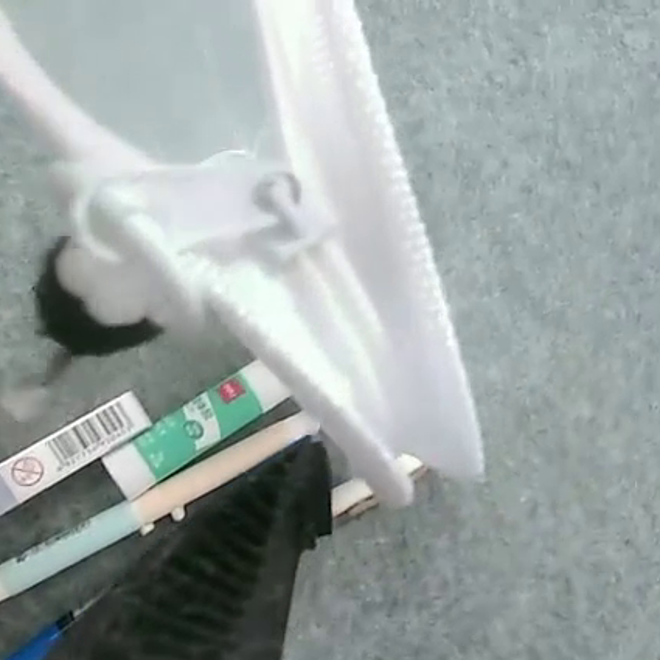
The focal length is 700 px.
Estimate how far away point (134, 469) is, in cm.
25.2
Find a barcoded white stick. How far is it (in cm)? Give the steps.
Position in the image: (61, 454)
Edge pixels: (51, 434), (72, 472)
Apparent size = √((72 − 51)² + (472 − 434)²) = 43 px
Physical size ≈ 1.5 cm
Distance from the camera = focal length × physical size / apparent size = 700 × 1.5 / 43 = 24.4 cm
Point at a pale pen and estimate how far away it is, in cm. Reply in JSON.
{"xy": [132, 521], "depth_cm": 25.6}
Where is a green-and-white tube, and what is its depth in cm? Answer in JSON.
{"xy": [201, 427], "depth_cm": 26.3}
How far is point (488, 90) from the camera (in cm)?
33.9
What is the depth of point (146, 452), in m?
0.25
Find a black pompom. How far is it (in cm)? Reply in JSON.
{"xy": [72, 323], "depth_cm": 26.2}
